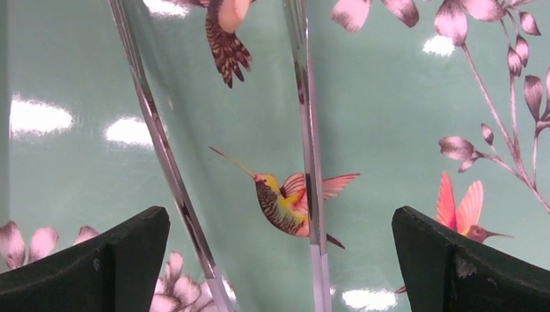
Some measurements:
> What distance is the spot at (275,284) from the camera at? [centimetres] Format: JSON
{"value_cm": 19.4}
> Calculate the distance from the spot at (274,275) to the spot at (288,234). [centimetres] Format: JSON
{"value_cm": 2.2}
> Find the depth of the spot at (144,128). [centimetres] Format: JSON
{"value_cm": 18.8}
